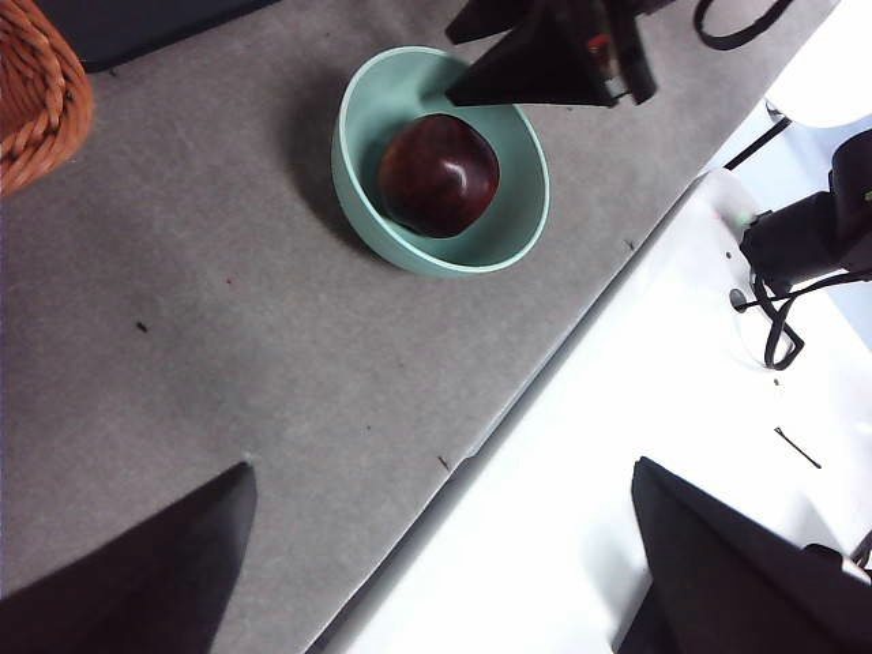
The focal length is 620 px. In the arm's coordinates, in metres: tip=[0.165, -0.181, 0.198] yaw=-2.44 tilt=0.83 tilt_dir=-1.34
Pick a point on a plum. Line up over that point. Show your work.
Plum: pixel (436, 172)
Where the gripper would land: (267, 525)
Error right in the image ≈ 0.053 m
Error up in the image ≈ 0.162 m
Image right, in the arm's axes = (cos(yaw), sin(yaw)) = (cos(-2.44), sin(-2.44)) = (-0.764, -0.645)
Image up, in the arm's axes = (-sin(yaw), cos(yaw)) = (0.645, -0.764)
Move = error right * image right + error up * image up = 0.053 * (-0.764, -0.645) + 0.162 * (0.645, -0.764) = (0.064, -0.158) m
New position = tip + move = (0.165, -0.181) + (0.064, -0.158) = (0.229, -0.339) m
Distance to move = sqrt(0.064^2 + (-0.158)^2) = 0.170 m
Lined up before the move (within 0.02 m)? 0.170 >= 0.02, so no
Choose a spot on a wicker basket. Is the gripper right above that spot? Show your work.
Wicker basket: pixel (34, 96)
Where the gripper would land: (267, 525)
Error right in the image ≈ -0.108 m
Error up in the image ≈ 0.139 m
Image right, in the arm's axes = (cos(yaw), sin(yaw)) = (cos(-2.44), sin(-2.44)) = (-0.764, -0.645)
Image up, in the arm's axes = (-sin(yaw), cos(yaw)) = (0.645, -0.764)
Move = error right * image right + error up * image up = -0.108 * (-0.764, -0.645) + 0.139 * (0.645, -0.764) = (0.172, -0.037) m
New position = tip + move = (0.165, -0.181) + (0.172, -0.037) = (0.337, -0.218) m
Distance to move = sqrt(0.172^2 + (-0.037)^2) = 0.176 m
Lined up (within 0.02 m)? 0.176 >= 0.02, so no
